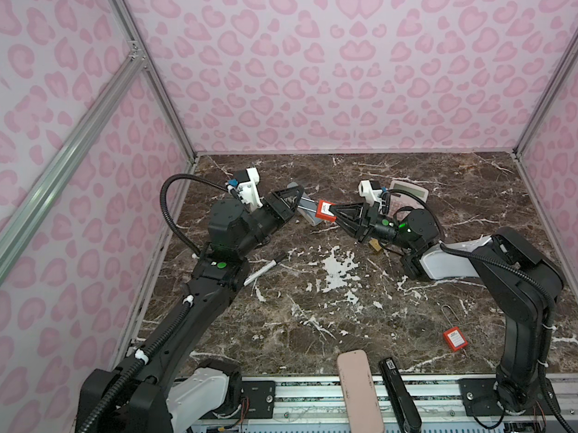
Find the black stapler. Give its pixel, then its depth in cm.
(406, 408), 70.4 cm
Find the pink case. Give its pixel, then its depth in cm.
(365, 420), 70.2 cm
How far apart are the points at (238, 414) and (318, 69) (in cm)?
88.9
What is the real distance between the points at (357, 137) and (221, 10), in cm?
57.7
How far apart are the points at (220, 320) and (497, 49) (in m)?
1.044
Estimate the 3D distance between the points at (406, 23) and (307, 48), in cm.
27.9
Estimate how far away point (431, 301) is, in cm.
89.0
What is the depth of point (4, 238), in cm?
56.2
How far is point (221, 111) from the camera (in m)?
1.125
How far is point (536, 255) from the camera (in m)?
0.540
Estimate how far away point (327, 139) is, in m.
1.225
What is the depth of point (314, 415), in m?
0.732
